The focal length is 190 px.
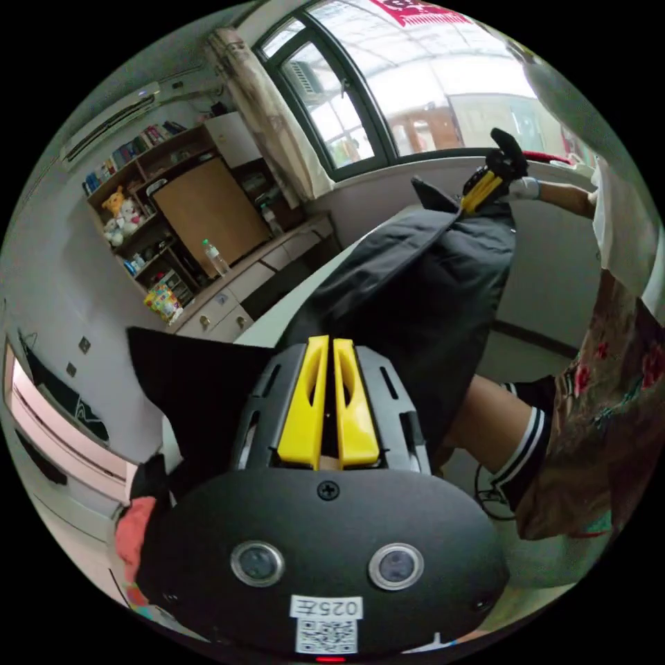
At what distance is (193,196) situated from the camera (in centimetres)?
93.3
